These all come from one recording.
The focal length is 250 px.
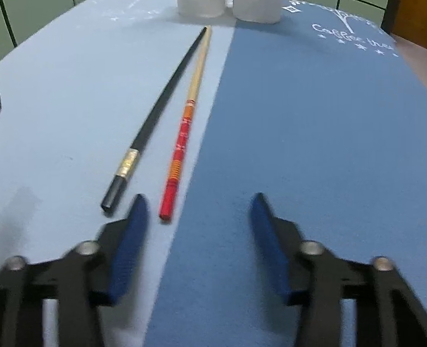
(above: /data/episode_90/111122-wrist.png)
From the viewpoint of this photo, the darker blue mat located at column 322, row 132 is 16.2 cm away.
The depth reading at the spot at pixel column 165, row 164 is 14.4 cm.
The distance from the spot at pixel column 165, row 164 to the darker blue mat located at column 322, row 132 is 10.7 cm.
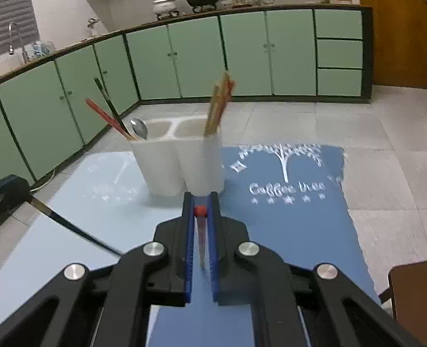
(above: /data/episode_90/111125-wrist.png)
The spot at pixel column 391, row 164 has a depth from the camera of 113.7 cm.
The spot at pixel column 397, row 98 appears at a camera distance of 172.8 cm.
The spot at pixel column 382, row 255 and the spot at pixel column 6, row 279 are 110.2 cm apart.
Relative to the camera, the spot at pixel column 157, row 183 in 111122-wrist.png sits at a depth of 13.6 cm.
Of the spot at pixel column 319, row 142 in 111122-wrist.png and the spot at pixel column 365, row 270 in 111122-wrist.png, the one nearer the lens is the spot at pixel column 365, row 270 in 111122-wrist.png.
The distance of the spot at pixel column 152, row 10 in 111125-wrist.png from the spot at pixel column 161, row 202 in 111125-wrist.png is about 258.2 cm.
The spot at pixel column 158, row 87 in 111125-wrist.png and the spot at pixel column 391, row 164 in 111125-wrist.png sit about 200.6 cm from each other.
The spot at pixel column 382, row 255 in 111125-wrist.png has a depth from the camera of 77.1 cm.
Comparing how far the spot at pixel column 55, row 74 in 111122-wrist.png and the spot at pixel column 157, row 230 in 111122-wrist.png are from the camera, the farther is the spot at pixel column 55, row 74 in 111122-wrist.png.
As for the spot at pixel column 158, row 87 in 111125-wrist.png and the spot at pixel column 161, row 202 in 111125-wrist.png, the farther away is the spot at pixel column 158, row 87 in 111125-wrist.png.
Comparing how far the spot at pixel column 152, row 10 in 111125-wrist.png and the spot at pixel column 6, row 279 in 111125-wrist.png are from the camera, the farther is the spot at pixel column 152, row 10 in 111125-wrist.png.
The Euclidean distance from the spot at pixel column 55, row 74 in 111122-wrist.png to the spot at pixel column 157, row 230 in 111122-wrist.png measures 20.1 cm.
